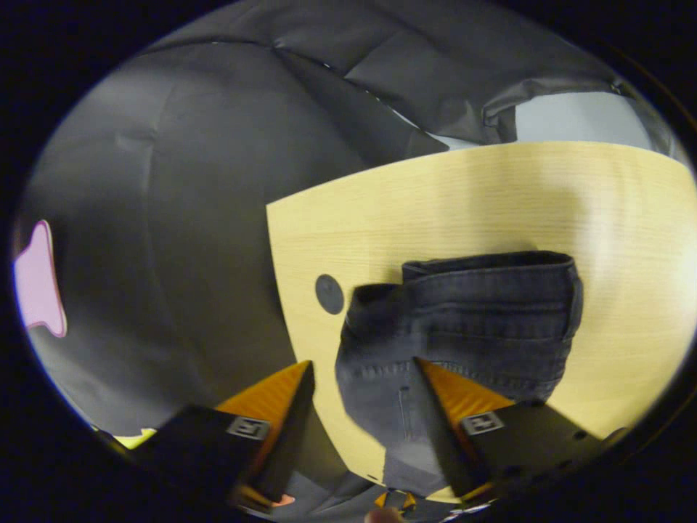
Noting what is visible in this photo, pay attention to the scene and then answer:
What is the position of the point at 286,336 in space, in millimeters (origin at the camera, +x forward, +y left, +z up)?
(438, 127, -172)

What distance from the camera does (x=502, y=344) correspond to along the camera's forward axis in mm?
133

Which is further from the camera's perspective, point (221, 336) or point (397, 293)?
point (221, 336)

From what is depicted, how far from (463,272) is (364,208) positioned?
0.133 meters

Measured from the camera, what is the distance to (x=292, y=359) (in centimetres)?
44.2

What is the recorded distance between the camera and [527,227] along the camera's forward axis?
0.133 m

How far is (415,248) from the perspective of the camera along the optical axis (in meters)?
0.209

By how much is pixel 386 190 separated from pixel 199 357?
0.420 m

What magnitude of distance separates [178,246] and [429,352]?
0.388 meters

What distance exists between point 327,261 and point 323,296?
0.060 meters

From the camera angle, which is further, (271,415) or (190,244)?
(190,244)

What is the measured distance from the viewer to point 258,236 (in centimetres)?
40.3

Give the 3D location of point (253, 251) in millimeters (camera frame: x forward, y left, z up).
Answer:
(398, 174, 21)

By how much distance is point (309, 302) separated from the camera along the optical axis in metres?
0.357

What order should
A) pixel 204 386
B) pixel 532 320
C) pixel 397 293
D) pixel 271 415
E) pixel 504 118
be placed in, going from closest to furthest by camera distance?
1. pixel 271 415
2. pixel 532 320
3. pixel 397 293
4. pixel 204 386
5. pixel 504 118

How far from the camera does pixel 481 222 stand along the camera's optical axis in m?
0.160

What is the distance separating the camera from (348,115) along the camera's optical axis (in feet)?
1.639
